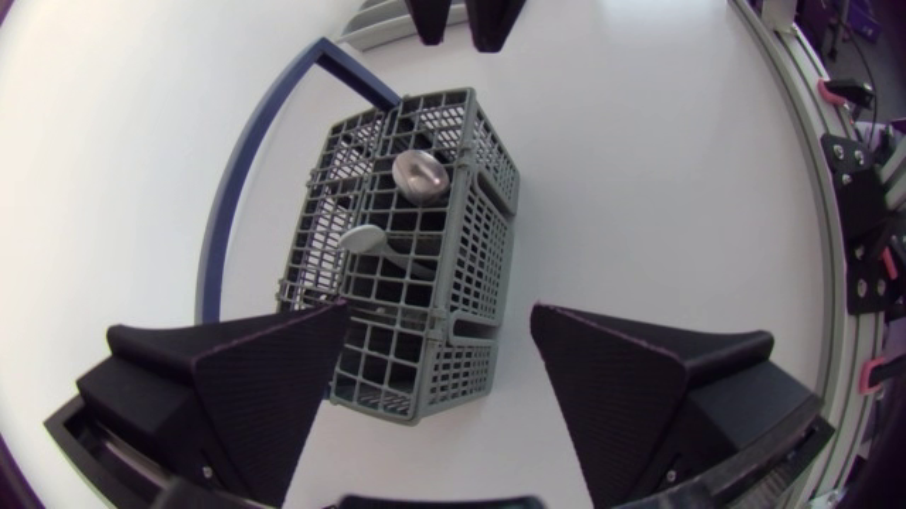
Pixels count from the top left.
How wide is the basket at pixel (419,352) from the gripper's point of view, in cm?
17.8 cm
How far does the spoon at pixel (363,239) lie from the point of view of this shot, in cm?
18.6 cm
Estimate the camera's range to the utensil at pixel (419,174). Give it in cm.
17.6 cm
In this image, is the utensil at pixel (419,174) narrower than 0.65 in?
no
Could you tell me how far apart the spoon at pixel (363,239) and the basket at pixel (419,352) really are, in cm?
7.3 cm
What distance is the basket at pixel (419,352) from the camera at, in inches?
6.6 in
